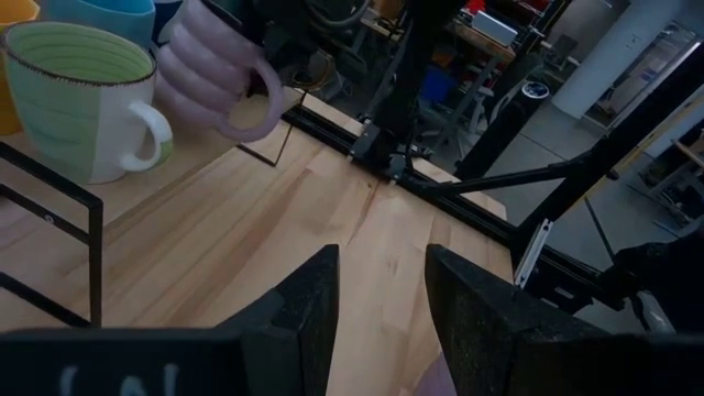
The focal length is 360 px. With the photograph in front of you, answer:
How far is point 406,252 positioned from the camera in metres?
0.64

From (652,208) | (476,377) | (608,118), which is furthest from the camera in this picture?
(608,118)

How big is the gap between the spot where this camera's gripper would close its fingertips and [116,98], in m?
0.23

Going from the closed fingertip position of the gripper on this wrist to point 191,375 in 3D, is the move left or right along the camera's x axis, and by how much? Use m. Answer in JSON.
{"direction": "left", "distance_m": 0.026}

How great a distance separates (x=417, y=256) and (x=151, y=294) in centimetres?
42.3

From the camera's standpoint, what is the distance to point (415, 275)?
0.61m

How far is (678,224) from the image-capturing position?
14.120ft

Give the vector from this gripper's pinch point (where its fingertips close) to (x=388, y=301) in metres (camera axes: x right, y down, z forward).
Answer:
(0.042, 0.133, 0.431)

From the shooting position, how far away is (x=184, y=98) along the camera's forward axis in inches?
13.33

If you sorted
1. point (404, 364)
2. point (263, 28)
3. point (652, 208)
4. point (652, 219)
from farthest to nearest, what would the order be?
point (652, 208), point (652, 219), point (404, 364), point (263, 28)

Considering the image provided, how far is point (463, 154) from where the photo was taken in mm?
3134

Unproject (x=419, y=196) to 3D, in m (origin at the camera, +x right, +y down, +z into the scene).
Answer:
(0.147, -0.011, 0.801)

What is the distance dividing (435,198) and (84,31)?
0.67 meters

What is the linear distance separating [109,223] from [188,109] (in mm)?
129

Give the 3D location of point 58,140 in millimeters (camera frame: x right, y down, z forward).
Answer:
(-209, -43, 249)

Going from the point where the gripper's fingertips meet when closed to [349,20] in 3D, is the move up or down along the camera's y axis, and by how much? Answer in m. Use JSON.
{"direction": "up", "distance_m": 0.170}

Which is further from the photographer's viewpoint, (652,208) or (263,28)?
(652,208)

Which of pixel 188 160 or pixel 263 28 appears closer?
pixel 263 28

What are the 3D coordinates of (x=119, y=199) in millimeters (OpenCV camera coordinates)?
(-196, -2, 294)

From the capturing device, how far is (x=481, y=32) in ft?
8.26

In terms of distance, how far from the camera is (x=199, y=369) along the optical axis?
3.5 centimetres

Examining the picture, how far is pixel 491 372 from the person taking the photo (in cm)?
6.7

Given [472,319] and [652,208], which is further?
[652,208]

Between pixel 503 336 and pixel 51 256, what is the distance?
0.48 m

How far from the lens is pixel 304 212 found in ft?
1.98

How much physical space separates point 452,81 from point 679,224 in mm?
3683

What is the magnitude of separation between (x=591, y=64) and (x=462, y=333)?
20.456 ft
